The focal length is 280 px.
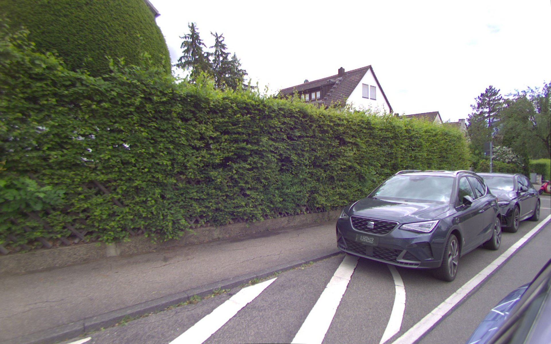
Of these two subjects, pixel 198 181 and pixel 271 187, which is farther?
pixel 271 187

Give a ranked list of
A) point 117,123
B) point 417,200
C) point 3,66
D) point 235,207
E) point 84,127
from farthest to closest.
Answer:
point 235,207, point 417,200, point 117,123, point 84,127, point 3,66

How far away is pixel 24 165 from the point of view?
11.9 feet

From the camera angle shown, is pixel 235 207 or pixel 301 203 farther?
pixel 301 203

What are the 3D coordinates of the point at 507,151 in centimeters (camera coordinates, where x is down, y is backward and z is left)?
(-161, -2770, -2290)

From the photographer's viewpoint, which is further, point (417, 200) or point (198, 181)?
point (198, 181)

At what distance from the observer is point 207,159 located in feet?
17.2

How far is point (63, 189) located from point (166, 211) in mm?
1517

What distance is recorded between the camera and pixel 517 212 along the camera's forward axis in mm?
7160

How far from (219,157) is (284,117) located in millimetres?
1723

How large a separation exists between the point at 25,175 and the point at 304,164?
17.5 ft

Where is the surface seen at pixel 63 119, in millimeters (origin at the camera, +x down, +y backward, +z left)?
(-624, -3776, 2759)

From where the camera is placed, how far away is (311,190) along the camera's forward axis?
24.3ft

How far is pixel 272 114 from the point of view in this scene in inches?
242

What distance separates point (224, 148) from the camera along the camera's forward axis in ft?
18.1

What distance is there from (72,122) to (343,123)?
596 centimetres

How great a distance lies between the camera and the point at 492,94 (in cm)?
6703

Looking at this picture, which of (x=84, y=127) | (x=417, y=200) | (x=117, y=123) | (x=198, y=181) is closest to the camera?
(x=84, y=127)

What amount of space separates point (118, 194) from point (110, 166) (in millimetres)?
433

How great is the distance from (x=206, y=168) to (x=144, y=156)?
1138 mm

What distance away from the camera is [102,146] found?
4126mm

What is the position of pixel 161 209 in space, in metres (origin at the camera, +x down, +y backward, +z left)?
(0.66, -4.82, 1.86)

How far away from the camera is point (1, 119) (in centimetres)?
338
